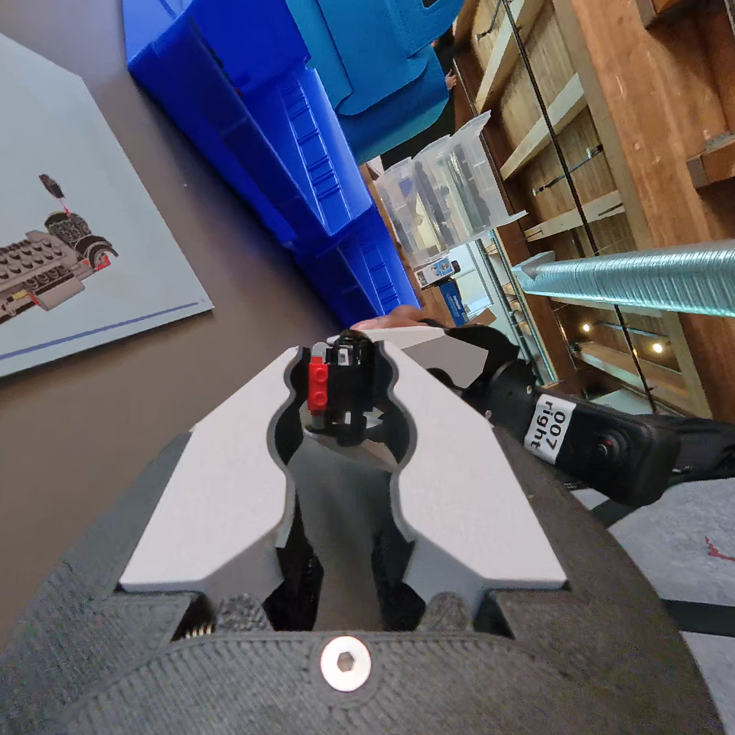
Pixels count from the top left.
**Question:** Find the real distance, not the image one, between point <145, 360> and point <250, 319>.
A: 119 millimeters B: 72 millimeters
**Answer:** A

**Question:** Could you work out the distance between point <97, 119> and point <393, 512>?
A: 242 millimeters B: 660 millimeters C: 400 millimeters
**Answer:** A

**Question:** Point <250, 319> is further than point <8, 36> by how much?
A: 209 millimeters B: 108 millimeters
**Answer:** B

**Question:** Which is closer: point <707, 623>, point <145, 360>?
A: point <707, 623> B: point <145, 360>
**Answer:** B

